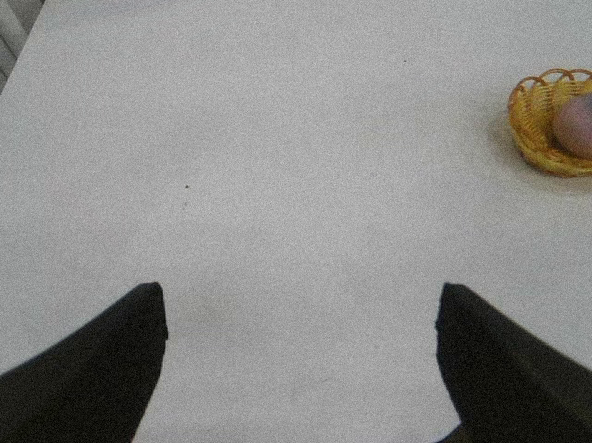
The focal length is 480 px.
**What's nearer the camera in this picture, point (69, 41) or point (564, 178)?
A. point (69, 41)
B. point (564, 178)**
B

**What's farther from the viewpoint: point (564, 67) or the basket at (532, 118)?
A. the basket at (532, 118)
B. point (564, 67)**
B

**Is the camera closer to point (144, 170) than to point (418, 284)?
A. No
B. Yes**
A

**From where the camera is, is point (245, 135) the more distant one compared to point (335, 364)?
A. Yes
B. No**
A

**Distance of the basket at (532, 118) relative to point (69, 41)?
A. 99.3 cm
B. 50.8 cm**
B

